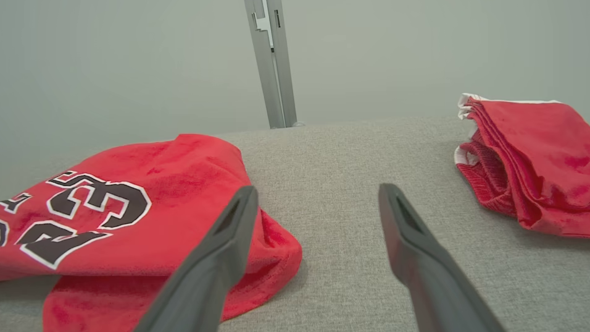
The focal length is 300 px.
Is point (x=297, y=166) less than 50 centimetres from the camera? Yep.
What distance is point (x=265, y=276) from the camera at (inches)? 7.9 inches.
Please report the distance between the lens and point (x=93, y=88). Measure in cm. 67.3 centimetres.
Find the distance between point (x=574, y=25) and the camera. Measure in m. 0.549 metres.
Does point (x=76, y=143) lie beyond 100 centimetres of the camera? Nope.
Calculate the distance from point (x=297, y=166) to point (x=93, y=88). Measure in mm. 584 millimetres.
